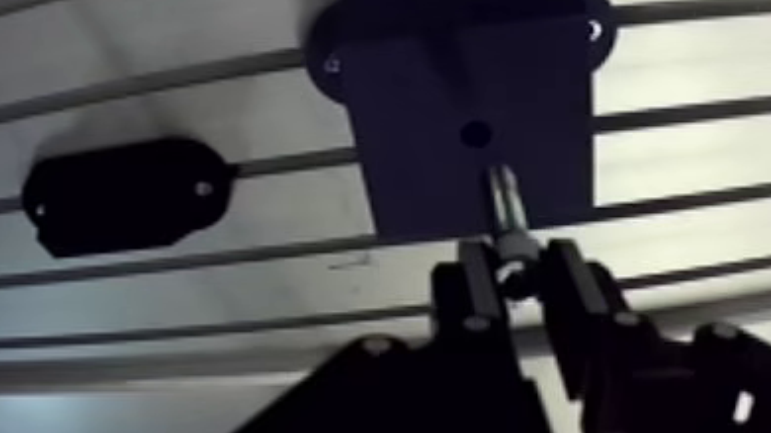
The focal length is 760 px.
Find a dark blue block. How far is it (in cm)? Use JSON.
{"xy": [469, 84], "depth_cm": 22.1}
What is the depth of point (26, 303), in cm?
38.7
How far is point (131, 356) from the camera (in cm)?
41.3
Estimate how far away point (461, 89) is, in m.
0.222
